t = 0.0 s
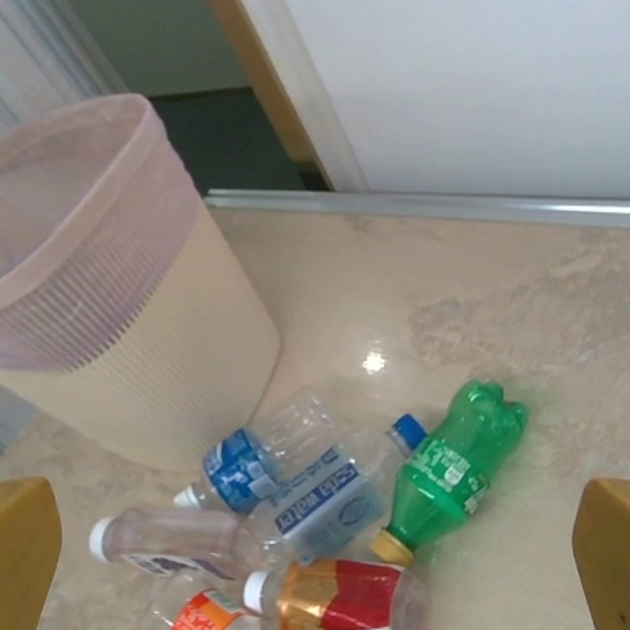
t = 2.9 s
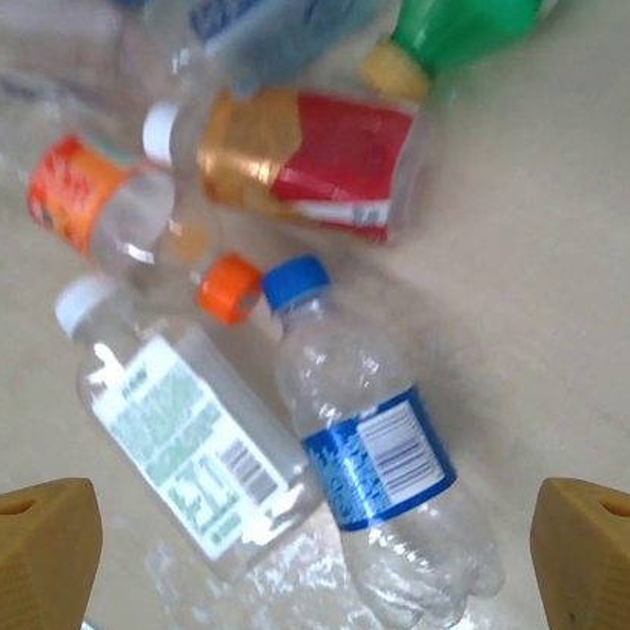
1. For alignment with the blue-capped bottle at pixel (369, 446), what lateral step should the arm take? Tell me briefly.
Just about 2.1 centimetres right.
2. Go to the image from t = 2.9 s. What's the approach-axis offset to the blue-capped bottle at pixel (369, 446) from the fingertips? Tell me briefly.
11.5 centimetres or so.
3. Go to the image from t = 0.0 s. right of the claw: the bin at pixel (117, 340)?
no
